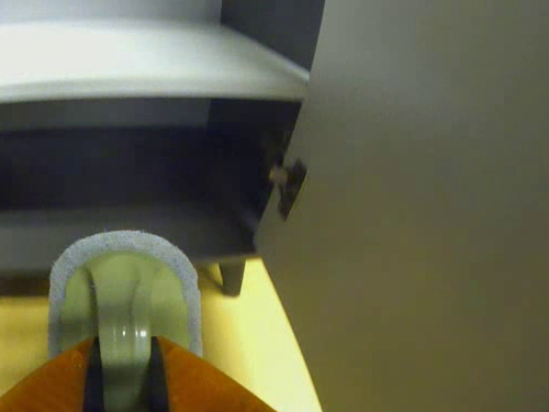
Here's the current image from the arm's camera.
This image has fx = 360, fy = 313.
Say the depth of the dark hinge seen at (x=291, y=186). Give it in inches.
11.6in
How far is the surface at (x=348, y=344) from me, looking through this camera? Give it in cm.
23.3cm
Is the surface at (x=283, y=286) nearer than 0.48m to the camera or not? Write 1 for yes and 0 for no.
1
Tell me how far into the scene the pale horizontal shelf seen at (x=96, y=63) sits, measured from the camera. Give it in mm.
222mm
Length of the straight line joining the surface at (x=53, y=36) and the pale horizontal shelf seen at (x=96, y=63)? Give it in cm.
12.0cm
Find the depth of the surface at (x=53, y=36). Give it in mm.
271mm
